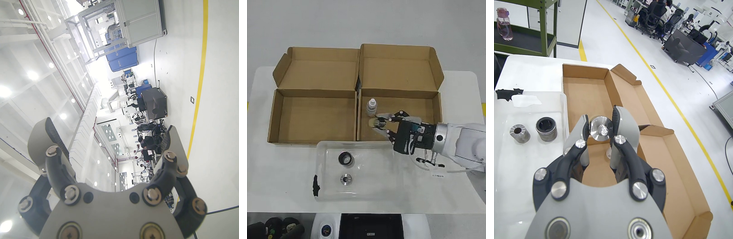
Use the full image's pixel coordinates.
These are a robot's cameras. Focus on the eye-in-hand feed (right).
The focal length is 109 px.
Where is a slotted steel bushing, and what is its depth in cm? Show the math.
Position in the image: (519, 134)
Endpoints: (513, 125), (526, 141)
Apparent size = √((526 − 513)² + (141 − 125)²) = 21 px
True size ≈ 5.9 cm
Depth = focal length × true size / apparent size = 109 × 5.9 / 21 = 30.6 cm
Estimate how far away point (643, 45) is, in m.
2.962
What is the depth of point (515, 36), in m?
0.846
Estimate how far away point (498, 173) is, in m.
0.265
